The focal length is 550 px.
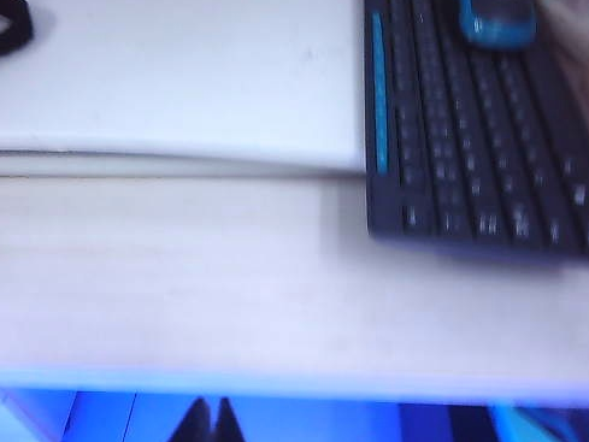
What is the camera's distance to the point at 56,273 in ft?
1.231

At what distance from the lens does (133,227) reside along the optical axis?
401 mm

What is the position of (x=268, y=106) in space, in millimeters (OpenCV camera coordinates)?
(-20, -87, 412)

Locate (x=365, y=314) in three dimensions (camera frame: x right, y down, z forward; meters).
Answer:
(0.044, 0.058, 0.346)

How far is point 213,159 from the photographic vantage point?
1.346 feet

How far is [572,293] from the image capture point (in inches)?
13.86

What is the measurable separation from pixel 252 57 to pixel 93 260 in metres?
0.211

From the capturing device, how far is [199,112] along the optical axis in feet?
1.346

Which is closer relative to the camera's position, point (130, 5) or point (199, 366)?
point (199, 366)

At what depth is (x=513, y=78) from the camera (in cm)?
39.4

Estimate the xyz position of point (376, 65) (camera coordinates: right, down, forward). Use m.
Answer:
(0.061, -0.115, 0.405)

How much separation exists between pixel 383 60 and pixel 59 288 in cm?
28.2

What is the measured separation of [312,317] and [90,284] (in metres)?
0.152

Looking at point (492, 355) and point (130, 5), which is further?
point (130, 5)

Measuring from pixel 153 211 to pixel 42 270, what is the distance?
8.7cm

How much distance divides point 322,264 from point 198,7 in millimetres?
298

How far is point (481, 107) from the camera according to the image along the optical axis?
0.381 meters

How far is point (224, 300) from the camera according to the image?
0.356 metres

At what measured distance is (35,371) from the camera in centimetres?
32.8

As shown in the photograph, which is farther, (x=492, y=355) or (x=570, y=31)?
(x=570, y=31)

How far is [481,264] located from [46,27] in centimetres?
43.7
